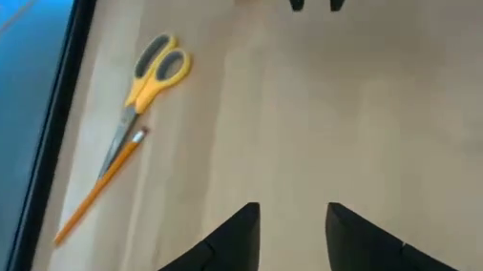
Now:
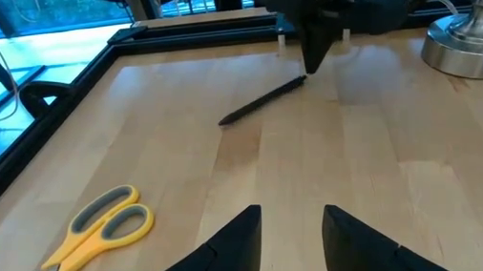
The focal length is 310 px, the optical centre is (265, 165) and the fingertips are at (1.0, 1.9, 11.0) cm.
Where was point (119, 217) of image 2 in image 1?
[166, 61]
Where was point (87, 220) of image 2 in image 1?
[145, 66]
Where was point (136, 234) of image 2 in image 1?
[179, 73]
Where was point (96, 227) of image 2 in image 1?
[151, 71]
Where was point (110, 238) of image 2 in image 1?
[163, 78]
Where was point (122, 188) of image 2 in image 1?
[162, 36]
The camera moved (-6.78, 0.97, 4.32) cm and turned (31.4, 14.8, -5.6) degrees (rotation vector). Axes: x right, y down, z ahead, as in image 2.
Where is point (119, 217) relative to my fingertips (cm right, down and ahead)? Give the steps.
In image 1: (166, 61)
Lens distortion: small
With the camera's turn undone = (166, 61) rotated by (-31.4, -14.8, 5.6) degrees = (76, 220)
Parallax in x = 76 - 119 = -43 px
Pixels from centre = 76 - 265 = -189 px
Depth = (focal length * move right - pixels from centre * move ahead) / parallax = (310 * (-6.78) - (-189) * 4.32) / (-43) = (-2101.8 - (-816.48)) / (-43) = -1285.32 / (-43) = 29.9 cm
Right of the camera = (x - centre x) * depth / focal length = (119 - 265) * 29.9 / 310 = -14.1 cm
Down from the camera = (y - centre y) * depth / focal length = (217 - 165) * 29.9 / 310 = 5.0 cm
Offset = (right, down, depth) - fingertips = (-14.1, 5.0, 29.9) - (1.0, 1.9, 11.0) = (-15.1, 3.1, 18.9) cm
Between the fingers? no
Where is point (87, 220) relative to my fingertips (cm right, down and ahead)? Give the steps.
In image 1: (145, 66)
Lens distortion: small
With the camera's turn undone = (145, 66) rotated by (-31.4, -14.8, 5.6) degrees = (48, 223)
Parallax in x = 48 - 87 = -39 px
Pixels from centre = 48 - 265 = -217 px
Depth = (focal length * move right - pixels from centre * move ahead) / parallax = (310 * (-6.78) - (-217) * 4.32) / (-39) = (-2101.8 - (-937.44)) / (-39) = -1164.36 / (-39) = 29.9 cm
Right of the camera: about -17.3 cm
Down from the camera: about 5.4 cm
Offset = (right, down, depth) - fingertips = (-17.3, 5.4, 29.9) - (1.0, 1.9, 11.0) = (-18.3, 3.5, 18.9) cm
Between the fingers? no
